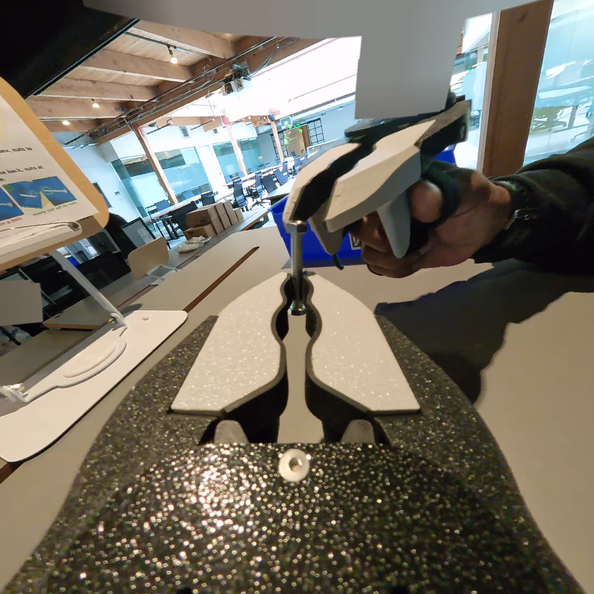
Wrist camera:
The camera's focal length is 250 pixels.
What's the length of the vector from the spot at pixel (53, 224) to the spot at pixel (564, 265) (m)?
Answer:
Roughly 0.587 meters.
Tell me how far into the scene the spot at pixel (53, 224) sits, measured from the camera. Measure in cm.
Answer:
The depth is 32.8 centimeters.
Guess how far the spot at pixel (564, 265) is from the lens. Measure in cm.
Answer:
The spot at pixel (564, 265) sits about 23.9 centimeters away.
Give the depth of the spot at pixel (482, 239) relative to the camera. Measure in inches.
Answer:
The depth is 7.0 inches.
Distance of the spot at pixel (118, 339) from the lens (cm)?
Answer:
About 36.2 centimeters from the camera.
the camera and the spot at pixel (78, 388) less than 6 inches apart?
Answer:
no
